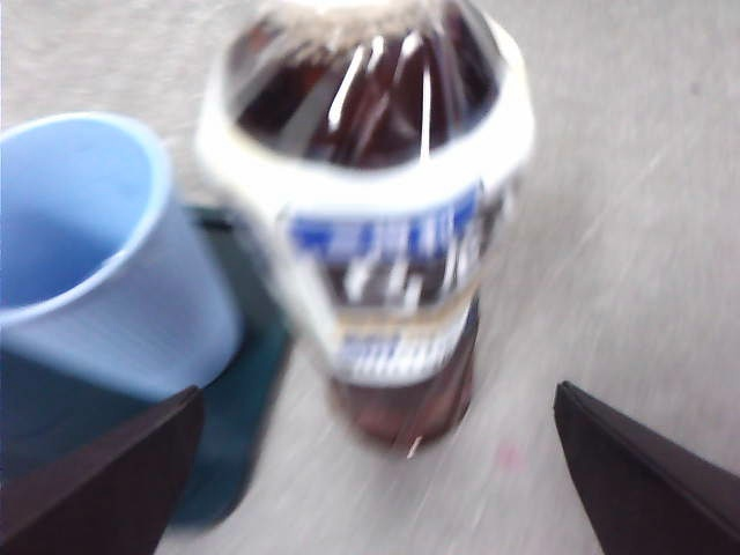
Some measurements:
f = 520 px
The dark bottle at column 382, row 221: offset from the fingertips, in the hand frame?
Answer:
1 mm left, 50 mm up, 24 mm back
